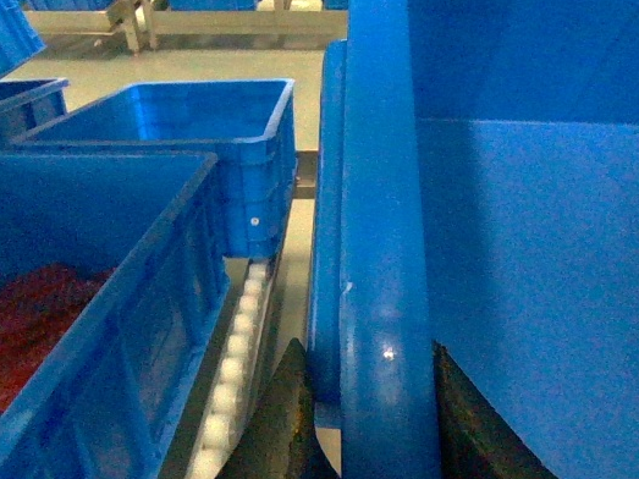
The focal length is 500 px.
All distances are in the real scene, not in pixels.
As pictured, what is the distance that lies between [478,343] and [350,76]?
0.170 meters

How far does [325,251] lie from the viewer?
9.3cm

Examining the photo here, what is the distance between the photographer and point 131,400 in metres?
0.325

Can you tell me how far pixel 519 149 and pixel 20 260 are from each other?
579mm

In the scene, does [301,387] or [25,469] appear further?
[25,469]

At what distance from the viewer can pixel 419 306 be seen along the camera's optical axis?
8.4 cm

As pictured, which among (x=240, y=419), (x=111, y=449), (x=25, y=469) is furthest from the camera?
(x=240, y=419)

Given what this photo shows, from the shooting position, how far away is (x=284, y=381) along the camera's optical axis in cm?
8.1

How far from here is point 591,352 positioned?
240mm

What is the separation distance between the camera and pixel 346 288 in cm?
8.6

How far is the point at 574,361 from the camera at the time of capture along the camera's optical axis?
0.238 metres

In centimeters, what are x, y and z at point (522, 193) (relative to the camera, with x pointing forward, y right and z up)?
(28.6, 11.8, 2.7)

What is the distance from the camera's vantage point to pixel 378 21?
0.413 ft

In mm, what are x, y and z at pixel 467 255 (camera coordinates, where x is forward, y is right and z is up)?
(271, 82, -9)

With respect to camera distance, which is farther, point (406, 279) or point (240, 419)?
point (240, 419)

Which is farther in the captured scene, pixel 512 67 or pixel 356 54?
pixel 512 67

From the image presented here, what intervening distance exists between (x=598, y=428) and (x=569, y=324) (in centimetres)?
5.0

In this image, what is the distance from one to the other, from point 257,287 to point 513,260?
0.382 m

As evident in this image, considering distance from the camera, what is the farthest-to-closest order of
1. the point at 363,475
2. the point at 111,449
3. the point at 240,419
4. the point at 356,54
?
1. the point at 240,419
2. the point at 111,449
3. the point at 356,54
4. the point at 363,475

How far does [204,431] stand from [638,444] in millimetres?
322

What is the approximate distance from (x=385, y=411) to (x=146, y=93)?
0.989 meters

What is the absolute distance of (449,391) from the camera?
8.1 cm

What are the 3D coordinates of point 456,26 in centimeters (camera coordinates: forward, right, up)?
(23.4, 6.5, 10.1)
